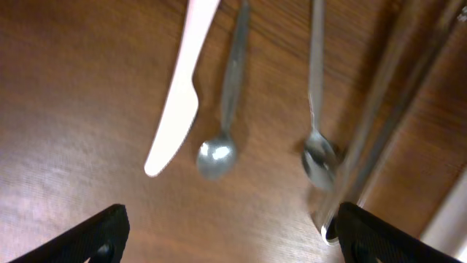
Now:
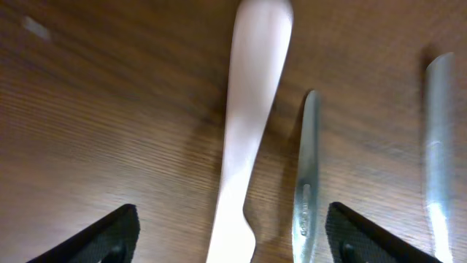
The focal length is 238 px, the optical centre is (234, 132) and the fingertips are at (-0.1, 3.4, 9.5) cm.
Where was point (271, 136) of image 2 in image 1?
[217, 28]
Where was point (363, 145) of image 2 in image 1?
[273, 43]
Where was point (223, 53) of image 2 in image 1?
out of view
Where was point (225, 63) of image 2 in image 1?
out of view
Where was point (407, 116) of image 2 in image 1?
[300, 27]
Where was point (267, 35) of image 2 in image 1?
out of view
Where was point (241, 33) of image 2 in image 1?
out of view
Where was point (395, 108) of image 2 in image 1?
[294, 21]
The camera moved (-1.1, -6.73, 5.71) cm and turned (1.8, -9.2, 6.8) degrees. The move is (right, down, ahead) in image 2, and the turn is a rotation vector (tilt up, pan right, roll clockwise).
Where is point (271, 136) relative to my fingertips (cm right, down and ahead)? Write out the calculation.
Match in image 1: (217, 28)
Lens distortion: small
With the camera's turn undone = (217, 28) rotated by (-1.8, 9.2, -6.8) degrees = (244, 37)
Shift in y = 37 − 136 = -99 px
Pixels from centre = 37 − 132 = -95 px
Depth = (focal length × move down − pixels from centre × move ahead) ÷ shift = (238 × (-6.73) − (-95) × 5.71) ÷ (-99) = (-1601.74 − (-542.45)) ÷ (-99) = -1059.29 ÷ (-99) = 10.7 cm
Right of the camera = (x − centre x) × depth ÷ focal length = (271 − 234) × 10.7 ÷ 238 = 1.7 cm
Down from the camera = (y − centre y) × depth ÷ focal length = (136 − 132) × 10.7 ÷ 238 = 0.2 cm
Offset = (right, down, depth) − fingertips = (1.7, 0.2, 10.7) − (-0.1, 3.4, 9.5) = (1.8, -3.2, 1.2) cm
Between the fingers? no
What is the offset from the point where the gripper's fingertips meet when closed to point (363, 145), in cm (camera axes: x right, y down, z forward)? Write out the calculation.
Match in image 1: (273, 43)
Lens distortion: small
With the camera's turn undone = (273, 43) rotated by (-1.8, 9.2, -6.8) degrees = (302, 42)
Shift in y = 42 − 145 = -103 px
Pixels from centre = 42 − 132 = -90 px
Depth = (focal length × move down − pixels from centre × move ahead) ÷ shift = (238 × (-6.73) − (-90) × 5.71) ÷ (-103) = (-1601.74 − (-513.9)) ÷ (-103) = -1087.84 ÷ (-103) = 10.6 cm
Right of the camera = (x − centre x) × depth ÷ focal length = (363 − 234) × 10.6 ÷ 238 = 5.7 cm
Down from the camera = (y − centre y) × depth ÷ focal length = (145 − 132) × 10.6 ÷ 238 = 0.6 cm
Offset = (right, down, depth) − fingertips = (5.7, 0.6, 10.6) − (-0.1, 3.4, 9.5) = (5.8, -2.8, 1.1) cm
Between the fingers? no
